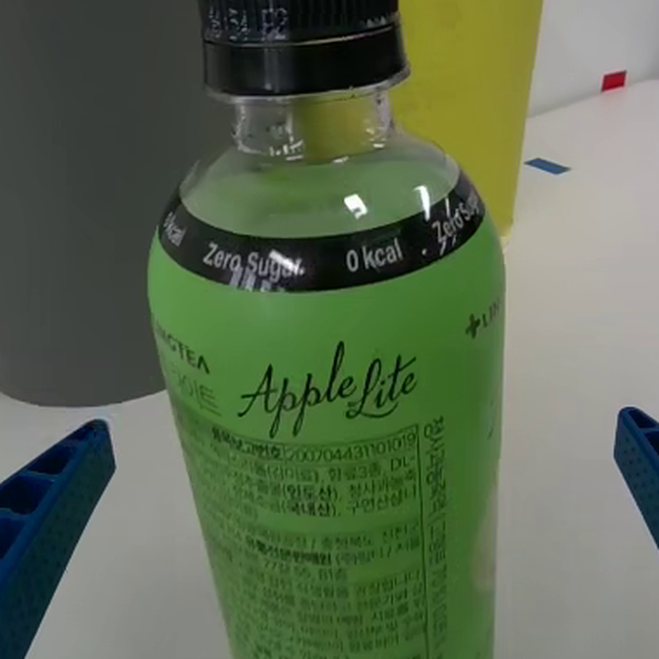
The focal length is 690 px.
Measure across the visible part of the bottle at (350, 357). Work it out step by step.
True size ~ 5.7 cm
Edges: (159, 357), (501, 357)
Apparent size = 501 - 159 = 342 px
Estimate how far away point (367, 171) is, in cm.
10.2
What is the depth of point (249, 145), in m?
0.104
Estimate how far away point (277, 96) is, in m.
0.096
